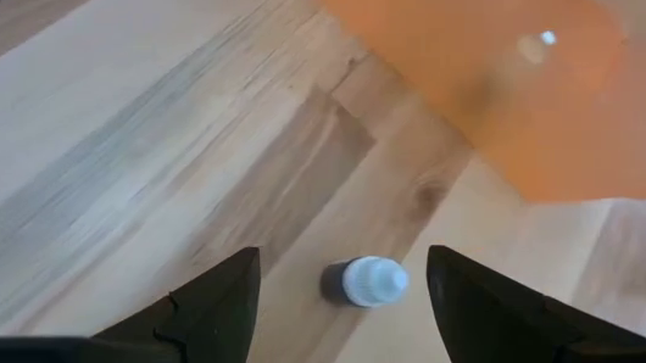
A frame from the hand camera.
Prompt: From where this photo was taken, how far away is the spot at (529, 3)?
Response: About 258 mm.

Prompt: Which of the spot at (266, 105) and the spot at (606, 59) is the camera farther from?
Response: The spot at (606, 59).

Prompt: So how far away from us is the spot at (57, 186) in this picture?
Response: About 139 mm.

Prompt: the camera and the spot at (99, 218) more than 300 mm apart? True or false?
Response: False.

Prompt: Range to the spot at (161, 132)?
Response: About 157 mm.

Prompt: How far does the camera sit from the spot at (551, 148)?
Response: About 180 mm.

